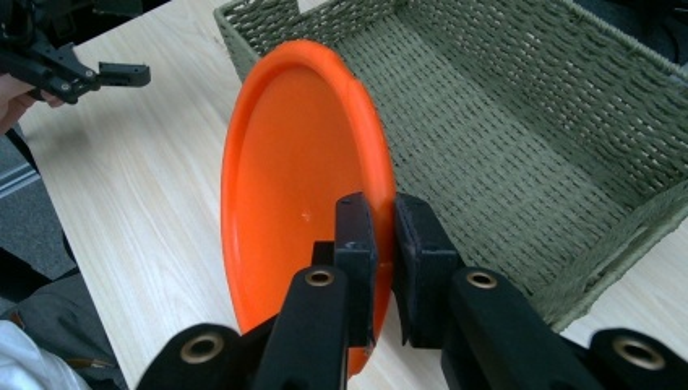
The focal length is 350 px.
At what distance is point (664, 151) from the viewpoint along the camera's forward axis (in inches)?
12.56

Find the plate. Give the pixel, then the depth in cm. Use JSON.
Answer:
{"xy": [292, 187], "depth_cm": 20.9}

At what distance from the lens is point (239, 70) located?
39.2cm

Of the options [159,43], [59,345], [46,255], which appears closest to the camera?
[59,345]

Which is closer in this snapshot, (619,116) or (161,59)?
(619,116)

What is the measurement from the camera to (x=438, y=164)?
0.385m

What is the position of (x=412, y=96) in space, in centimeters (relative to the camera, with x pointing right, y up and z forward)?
(8.4, 11.8, 42.4)

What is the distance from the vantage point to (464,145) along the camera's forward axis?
39.3 cm

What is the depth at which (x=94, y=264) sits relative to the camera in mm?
364

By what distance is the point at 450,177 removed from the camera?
377 millimetres

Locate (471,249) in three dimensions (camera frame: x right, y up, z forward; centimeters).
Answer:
(12.4, -5.3, 34.3)

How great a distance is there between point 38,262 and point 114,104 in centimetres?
104.2

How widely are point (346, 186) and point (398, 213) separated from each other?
0.260 feet

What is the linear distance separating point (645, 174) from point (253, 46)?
423 millimetres

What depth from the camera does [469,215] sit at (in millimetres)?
358

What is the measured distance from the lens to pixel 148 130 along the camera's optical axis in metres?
0.432

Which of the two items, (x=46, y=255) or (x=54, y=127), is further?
(x=46, y=255)

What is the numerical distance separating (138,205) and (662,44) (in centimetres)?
200.5
